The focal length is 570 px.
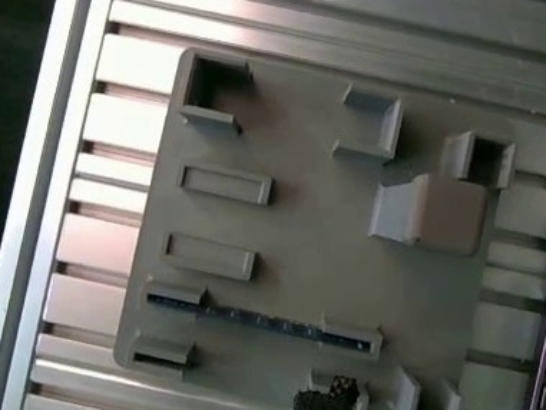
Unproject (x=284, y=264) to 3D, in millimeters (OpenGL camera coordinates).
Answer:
(7, -37, -359)

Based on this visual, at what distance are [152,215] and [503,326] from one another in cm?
23.6

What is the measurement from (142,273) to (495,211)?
8.96 inches

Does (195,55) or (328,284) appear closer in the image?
(195,55)

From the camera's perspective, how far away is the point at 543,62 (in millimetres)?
364

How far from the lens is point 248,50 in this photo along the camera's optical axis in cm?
36.8

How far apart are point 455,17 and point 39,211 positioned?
299mm

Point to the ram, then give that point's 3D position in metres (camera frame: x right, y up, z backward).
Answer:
(260,317), at (-0.008, -0.069, -0.352)

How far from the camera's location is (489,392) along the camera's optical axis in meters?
0.36

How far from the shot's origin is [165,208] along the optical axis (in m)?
0.36

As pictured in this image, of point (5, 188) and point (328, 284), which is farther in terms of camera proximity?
point (5, 188)

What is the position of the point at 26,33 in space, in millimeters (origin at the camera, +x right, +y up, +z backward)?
(-534, 372, -1228)

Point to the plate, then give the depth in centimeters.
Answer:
(317, 214), 35.9 centimeters

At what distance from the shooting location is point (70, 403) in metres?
0.37

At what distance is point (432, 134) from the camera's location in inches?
14.14

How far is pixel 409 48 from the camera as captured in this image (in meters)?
0.36

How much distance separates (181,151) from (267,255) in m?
0.09

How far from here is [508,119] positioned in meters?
0.36

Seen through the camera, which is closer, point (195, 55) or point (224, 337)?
point (195, 55)
